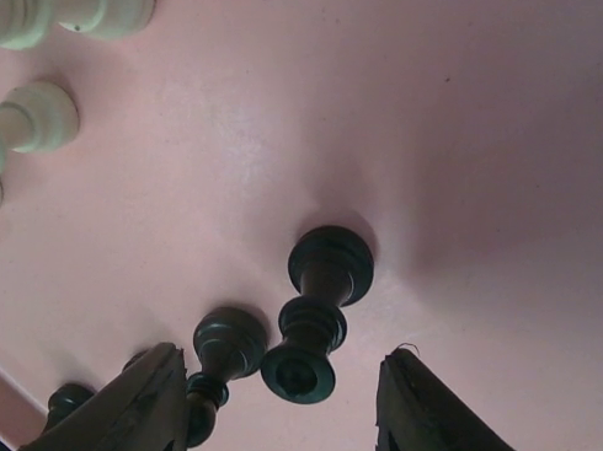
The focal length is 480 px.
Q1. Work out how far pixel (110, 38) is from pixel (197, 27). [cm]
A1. 1.7 centimetres

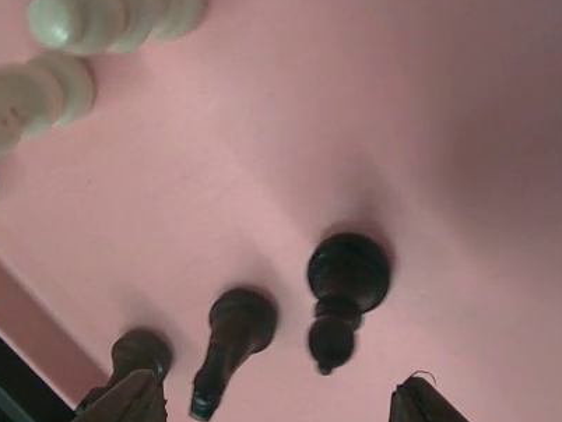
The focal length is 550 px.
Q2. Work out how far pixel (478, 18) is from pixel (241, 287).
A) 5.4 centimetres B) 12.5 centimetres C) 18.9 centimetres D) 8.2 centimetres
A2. D

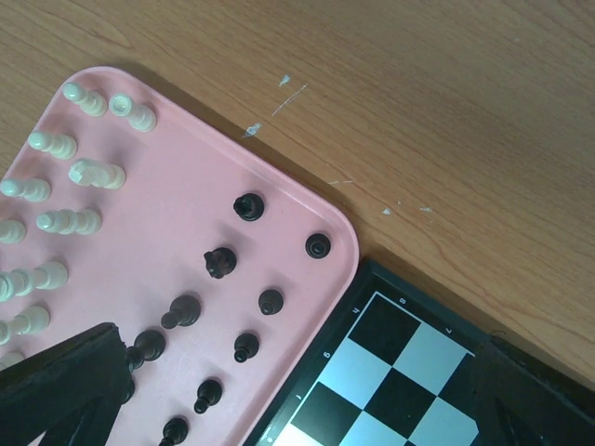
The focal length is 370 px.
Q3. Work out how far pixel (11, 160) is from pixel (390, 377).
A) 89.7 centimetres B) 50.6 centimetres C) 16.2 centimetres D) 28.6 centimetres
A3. D

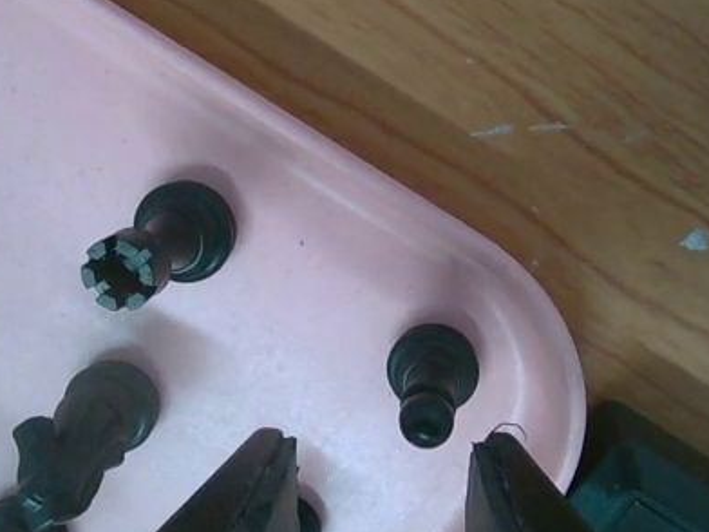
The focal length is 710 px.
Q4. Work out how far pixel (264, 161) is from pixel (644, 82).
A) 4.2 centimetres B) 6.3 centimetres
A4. B

